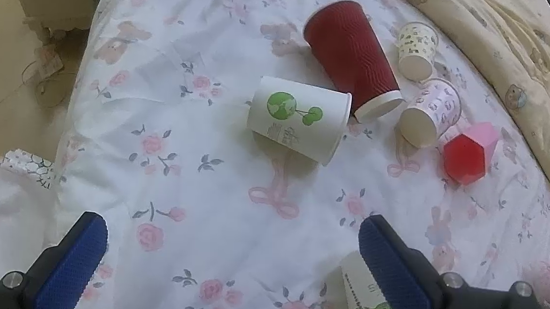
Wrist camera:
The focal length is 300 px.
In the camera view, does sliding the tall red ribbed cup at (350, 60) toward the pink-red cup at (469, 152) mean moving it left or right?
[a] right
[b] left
[a] right

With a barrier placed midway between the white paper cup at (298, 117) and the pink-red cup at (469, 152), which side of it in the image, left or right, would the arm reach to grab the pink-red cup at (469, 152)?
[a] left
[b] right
[b] right

